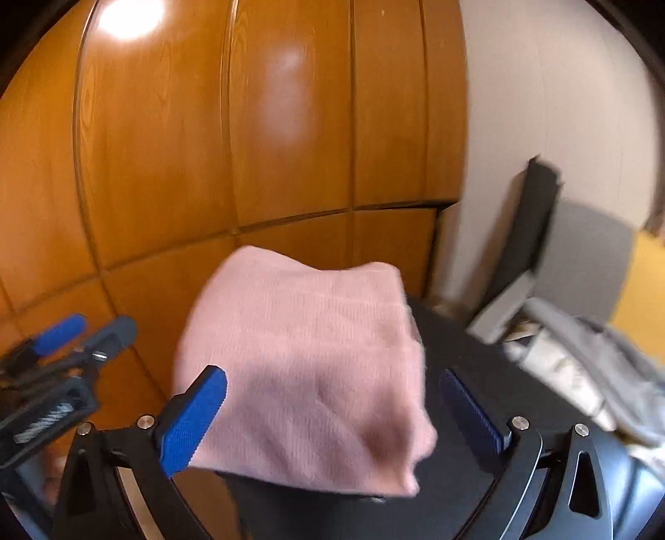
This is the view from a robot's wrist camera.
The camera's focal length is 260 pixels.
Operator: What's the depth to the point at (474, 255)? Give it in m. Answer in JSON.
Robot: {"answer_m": 1.274}
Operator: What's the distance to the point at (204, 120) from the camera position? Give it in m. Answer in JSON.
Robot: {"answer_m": 0.444}
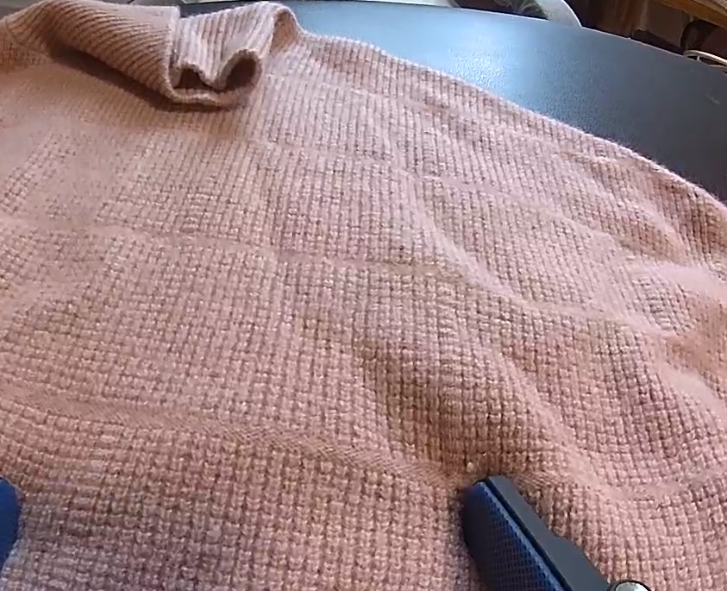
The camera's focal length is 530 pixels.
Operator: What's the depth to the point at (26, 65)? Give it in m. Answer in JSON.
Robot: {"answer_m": 0.207}
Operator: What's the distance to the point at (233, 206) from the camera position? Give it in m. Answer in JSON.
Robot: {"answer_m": 0.159}
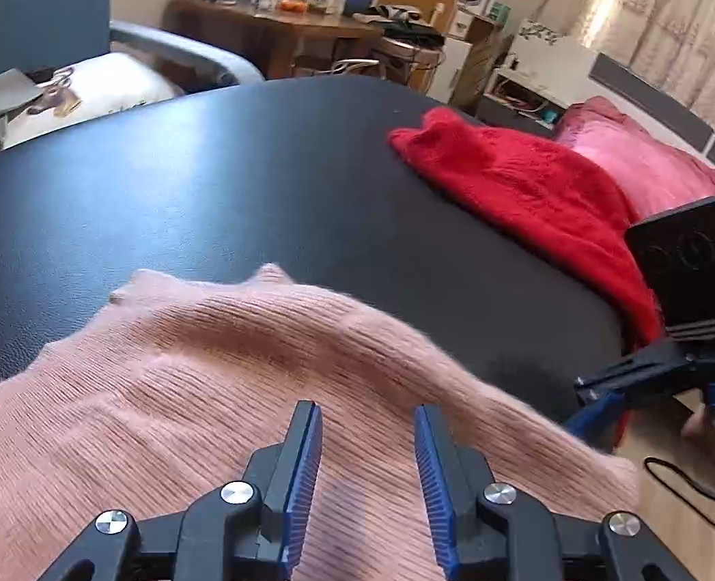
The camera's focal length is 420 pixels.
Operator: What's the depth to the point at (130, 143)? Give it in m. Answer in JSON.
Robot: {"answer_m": 0.350}
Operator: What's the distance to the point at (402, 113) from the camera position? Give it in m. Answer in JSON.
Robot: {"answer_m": 0.612}
